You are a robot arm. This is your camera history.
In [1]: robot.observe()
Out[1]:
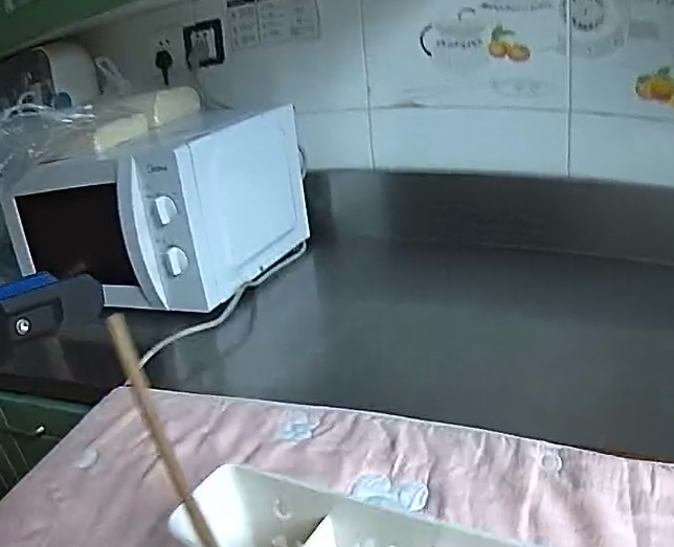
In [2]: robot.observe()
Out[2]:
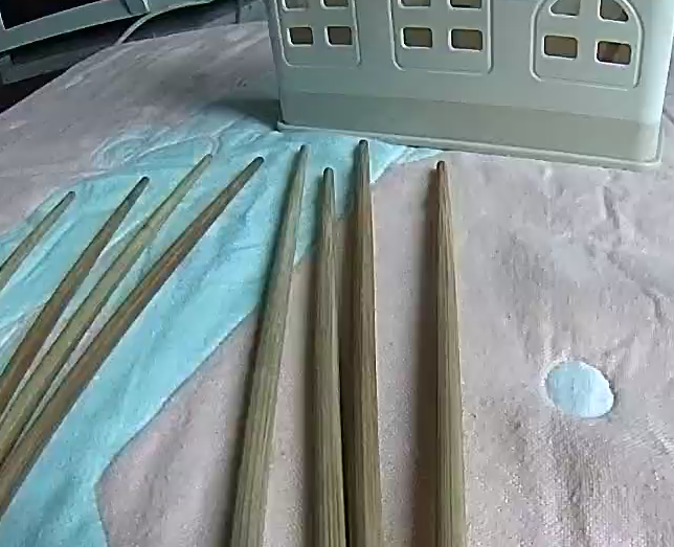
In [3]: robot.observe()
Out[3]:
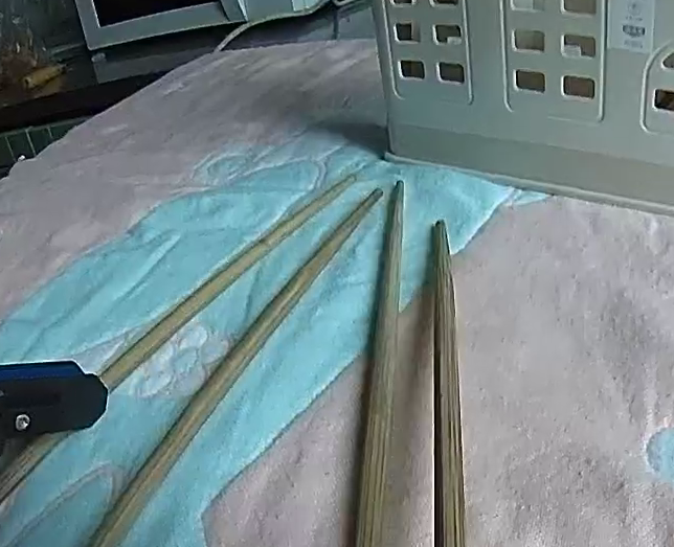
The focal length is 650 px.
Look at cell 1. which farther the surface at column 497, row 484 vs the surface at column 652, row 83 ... the surface at column 652, row 83
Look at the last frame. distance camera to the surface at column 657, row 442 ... 16.0cm
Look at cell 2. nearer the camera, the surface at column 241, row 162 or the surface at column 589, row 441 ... the surface at column 589, row 441
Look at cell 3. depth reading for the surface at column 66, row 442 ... 21.0cm
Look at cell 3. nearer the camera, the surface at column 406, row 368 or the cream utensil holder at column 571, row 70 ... the surface at column 406, row 368
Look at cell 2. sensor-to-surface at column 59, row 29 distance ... 91.1cm
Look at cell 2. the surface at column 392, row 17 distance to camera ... 27.5cm
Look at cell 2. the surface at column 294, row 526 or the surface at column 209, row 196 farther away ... the surface at column 209, row 196
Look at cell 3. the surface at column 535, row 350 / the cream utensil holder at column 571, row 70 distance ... 13.2cm
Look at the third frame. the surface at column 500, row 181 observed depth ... 30.1cm
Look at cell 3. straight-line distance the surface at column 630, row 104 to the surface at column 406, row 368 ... 15.2cm
